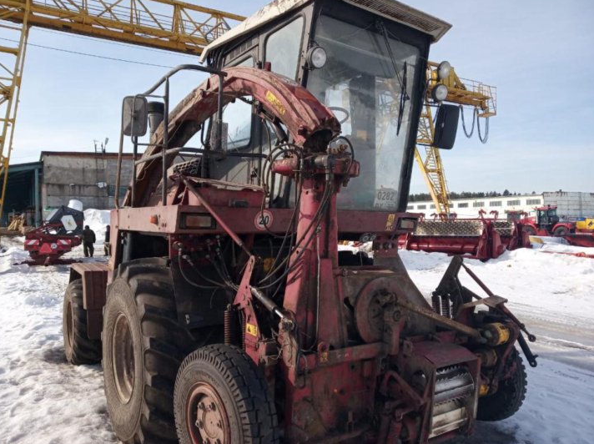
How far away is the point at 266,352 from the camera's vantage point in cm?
251

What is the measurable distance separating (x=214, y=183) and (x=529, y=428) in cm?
324

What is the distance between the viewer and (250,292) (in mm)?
2799

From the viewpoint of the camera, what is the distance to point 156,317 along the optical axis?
10.1 feet

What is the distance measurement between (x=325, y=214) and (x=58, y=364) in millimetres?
4200

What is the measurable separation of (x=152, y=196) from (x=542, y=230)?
25.4m

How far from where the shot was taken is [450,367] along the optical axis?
283 centimetres

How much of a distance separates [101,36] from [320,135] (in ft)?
59.4

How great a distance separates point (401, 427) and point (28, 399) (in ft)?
11.3

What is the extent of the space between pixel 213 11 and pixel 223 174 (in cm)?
1650

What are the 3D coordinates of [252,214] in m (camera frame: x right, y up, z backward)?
(-0.32, 0.05, -3.29)

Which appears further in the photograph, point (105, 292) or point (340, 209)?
point (105, 292)

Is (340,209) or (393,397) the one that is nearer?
(393,397)

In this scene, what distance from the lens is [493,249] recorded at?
14399 millimetres

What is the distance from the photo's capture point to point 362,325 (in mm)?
2807

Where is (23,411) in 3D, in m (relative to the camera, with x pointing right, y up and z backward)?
(-2.34, -1.62, -3.91)

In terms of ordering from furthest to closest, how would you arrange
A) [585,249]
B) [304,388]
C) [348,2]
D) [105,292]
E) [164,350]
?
[585,249], [105,292], [348,2], [164,350], [304,388]

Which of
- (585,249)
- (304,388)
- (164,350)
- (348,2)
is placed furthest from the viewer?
(585,249)

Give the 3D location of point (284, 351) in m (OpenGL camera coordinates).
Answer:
(-0.07, -0.70, -2.47)

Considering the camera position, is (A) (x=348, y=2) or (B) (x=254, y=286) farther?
(A) (x=348, y=2)

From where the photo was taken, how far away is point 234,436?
2.34m

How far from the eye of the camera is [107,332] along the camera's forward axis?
12.4 feet

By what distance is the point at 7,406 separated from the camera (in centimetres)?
400
